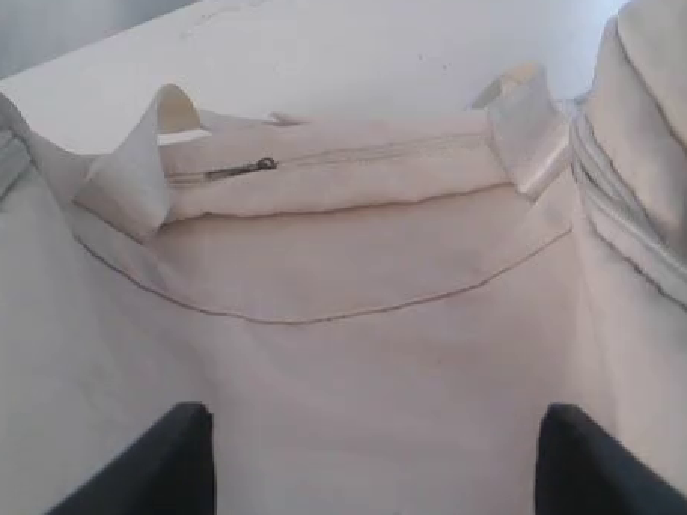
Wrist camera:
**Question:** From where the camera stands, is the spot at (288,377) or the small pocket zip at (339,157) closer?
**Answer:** spot at (288,377)

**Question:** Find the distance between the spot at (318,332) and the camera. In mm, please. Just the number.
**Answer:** 325

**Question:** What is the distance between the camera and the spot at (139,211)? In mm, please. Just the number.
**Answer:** 354

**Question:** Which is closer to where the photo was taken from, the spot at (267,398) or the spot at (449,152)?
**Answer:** spot at (267,398)

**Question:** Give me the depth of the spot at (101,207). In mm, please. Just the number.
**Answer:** 346

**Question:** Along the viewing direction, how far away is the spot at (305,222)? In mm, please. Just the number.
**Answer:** 379

